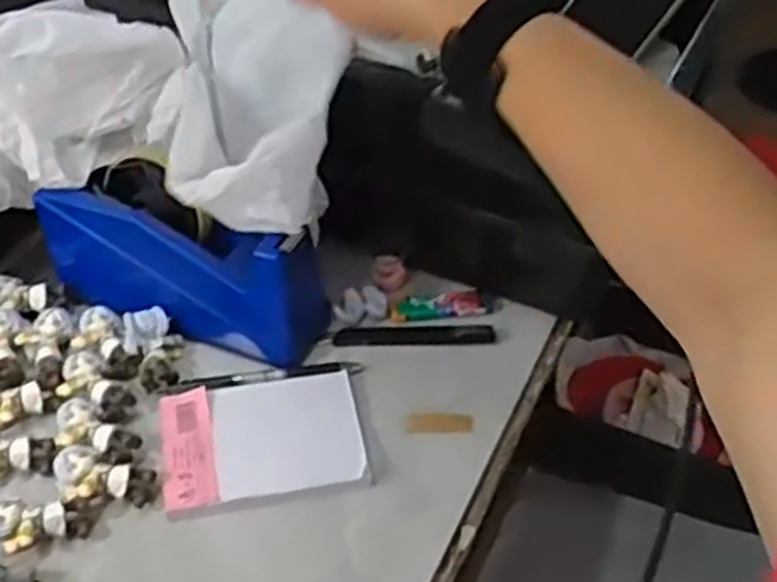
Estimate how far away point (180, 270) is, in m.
0.57
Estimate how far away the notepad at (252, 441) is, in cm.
56.4
